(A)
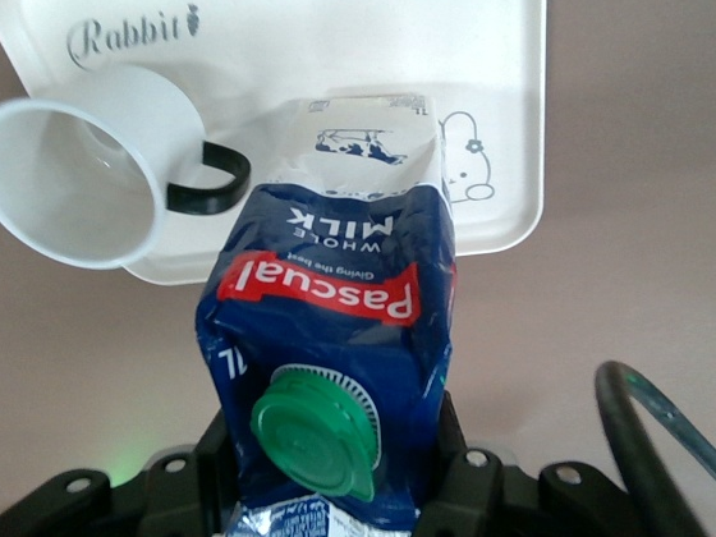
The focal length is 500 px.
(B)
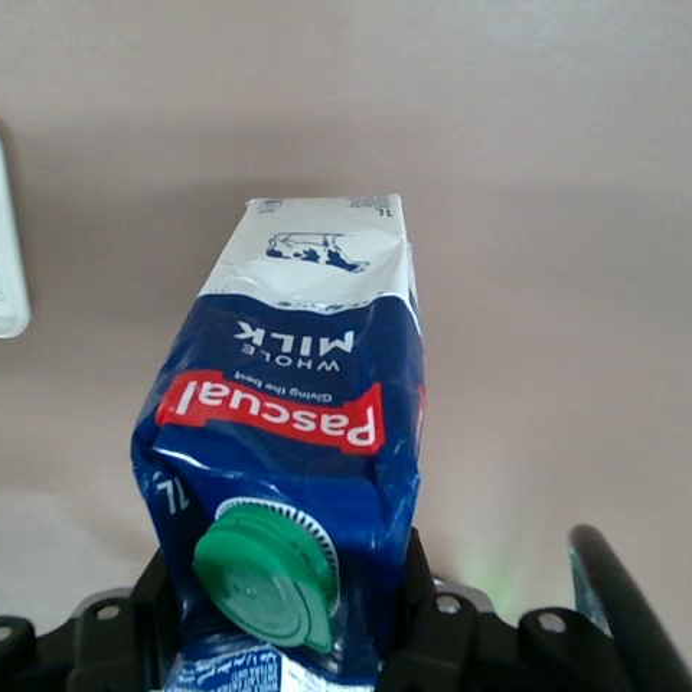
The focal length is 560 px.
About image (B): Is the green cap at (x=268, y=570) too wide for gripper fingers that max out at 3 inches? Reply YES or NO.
NO
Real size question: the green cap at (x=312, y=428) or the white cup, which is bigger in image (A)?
white cup
